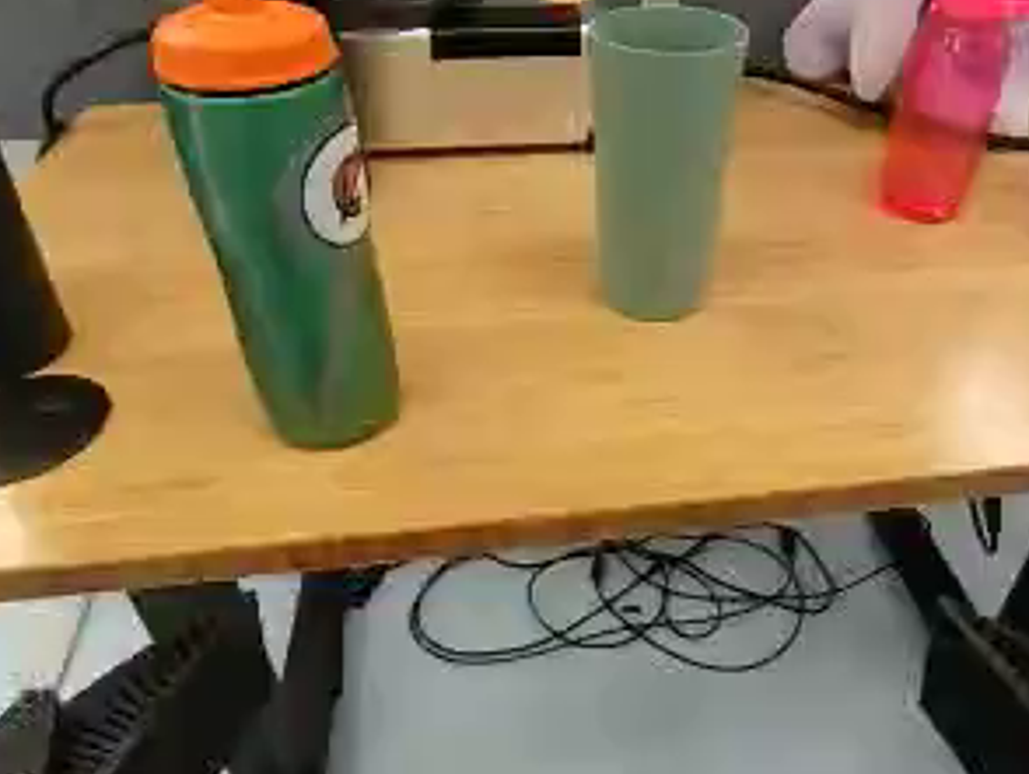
Question: Along whichever side is longest, how long is the green cup? Use a full sentence.
Answer: The span of the green cup along its longest direction is 18.5 cm.

Question: Judging by the image, how wide do you think the green cup is? Use a full sentence.
Answer: From the image, the width of the green cup is estimated at 7.2 cm.

Question: Pick the nearer of the green cup and the orange lid located at <229, 43>. Use a full sentence.
Answer: From the camera's viewpoint, the closer of the green cup and the orange lid located at <229, 43> is the orange lid.

